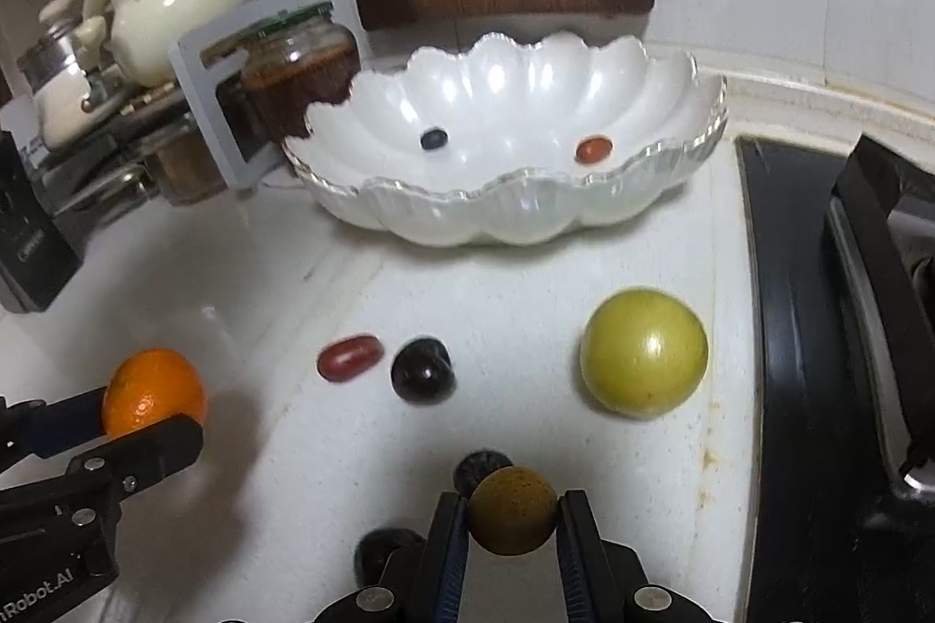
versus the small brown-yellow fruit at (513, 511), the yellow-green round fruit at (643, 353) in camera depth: farther
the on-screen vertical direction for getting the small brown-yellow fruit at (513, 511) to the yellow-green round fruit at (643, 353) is up
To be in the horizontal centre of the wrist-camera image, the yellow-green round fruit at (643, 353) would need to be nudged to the left.
